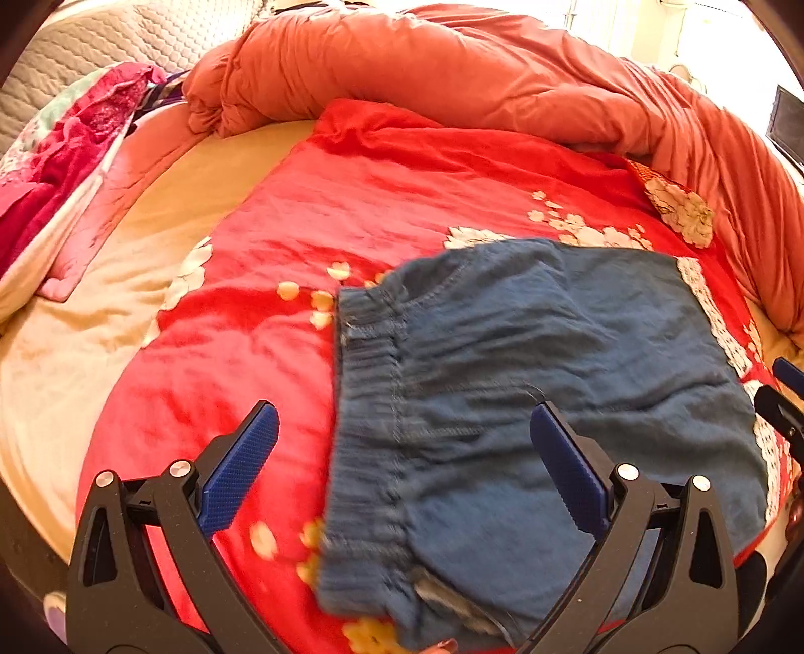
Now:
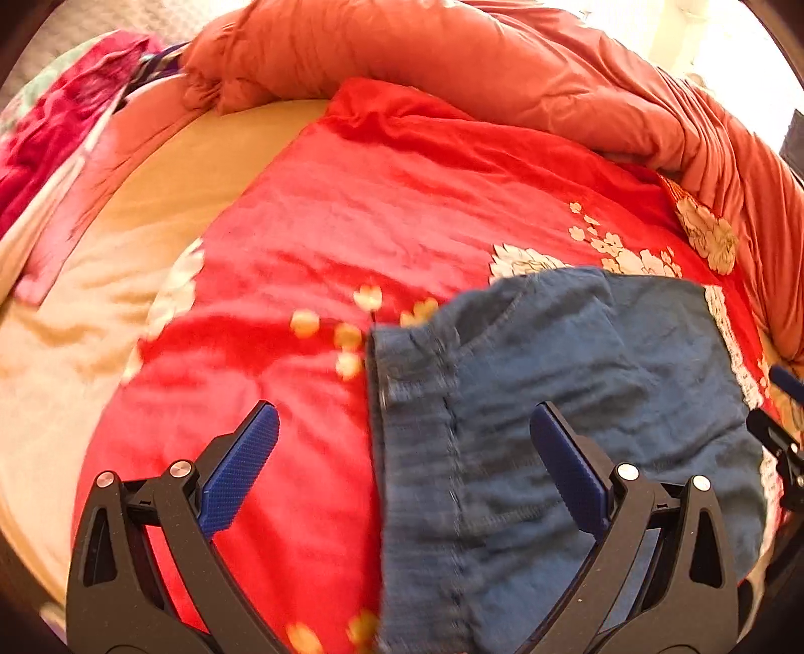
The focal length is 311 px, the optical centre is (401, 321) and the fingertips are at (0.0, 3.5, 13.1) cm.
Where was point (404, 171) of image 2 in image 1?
[376, 176]
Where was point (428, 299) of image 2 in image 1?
[388, 269]
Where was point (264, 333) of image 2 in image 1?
[257, 300]
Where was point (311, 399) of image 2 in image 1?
[290, 344]
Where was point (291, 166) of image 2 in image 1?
[282, 177]
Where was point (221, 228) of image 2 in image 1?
[225, 227]
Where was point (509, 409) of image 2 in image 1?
[447, 342]
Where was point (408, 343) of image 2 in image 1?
[364, 296]
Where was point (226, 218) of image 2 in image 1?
[229, 220]
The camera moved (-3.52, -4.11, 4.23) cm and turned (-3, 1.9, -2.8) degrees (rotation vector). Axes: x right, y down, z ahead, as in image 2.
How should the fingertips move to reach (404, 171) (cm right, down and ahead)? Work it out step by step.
Match in image 1: (376, 176)
Lens distortion: too large to triangulate
Depth by eye ≈ 30.4 cm
Right of the camera ≈ 0.4 cm
Down from the camera ≈ -16.0 cm
From the fingertips = (right, down, depth) − fingertips = (0.4, -16.0, 30.4) − (0.0, 3.5, 13.1) = (0.4, -19.5, 17.3) cm
Between the fingers? no
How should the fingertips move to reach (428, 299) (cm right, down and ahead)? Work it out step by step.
Match in image 1: (388, 269)
Lens distortion: small
With the camera's turn undone = (388, 269) rotated by (3, -1.9, 2.8) degrees = (380, 251)
Shift in x = 380 − 428 = -48 px
Pixels from centre = 380 − 401 = -21 px
Depth = (focal length × move right − pixels from centre × move ahead) / shift = (311 × (-3.52) − (-21) × 4.23) / (-48) = (-1094.72 − (-88.83)) / (-48) = -1005.89 / (-48) = 21.0 cm
Right of the camera = (x − centre x) × depth / focal length = (428 − 401) × 21.0 / 311 = 1.8 cm
Down from the camera = (y − centre y) × depth / focal length = (299 − 321) × 21.0 / 311 = -1.5 cm
From the fingertips = (right, down, depth) − fingertips = (1.8, -1.5, 21.0) − (0.0, 3.5, 13.1) = (1.8, -5.0, 7.9) cm
Between the fingers? no
